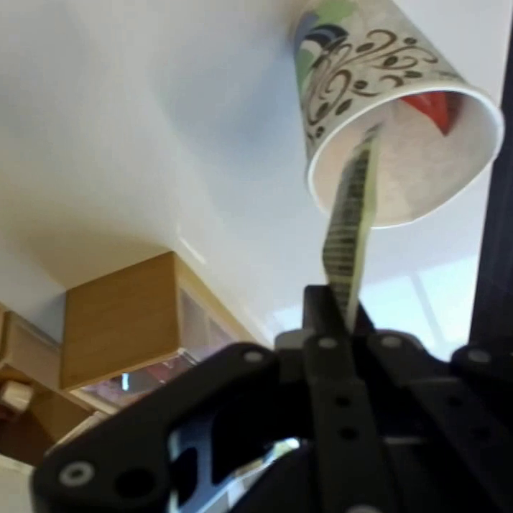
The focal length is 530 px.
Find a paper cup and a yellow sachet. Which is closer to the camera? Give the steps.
Paper cup: at (377, 72), depth: about 22.2 cm
Yellow sachet: at (353, 223), depth: about 14.6 cm
Compare the depths: 14.6 < 22.2
Closer: yellow sachet
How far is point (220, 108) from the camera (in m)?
0.34
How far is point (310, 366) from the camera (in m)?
0.12
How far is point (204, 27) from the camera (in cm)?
29.2
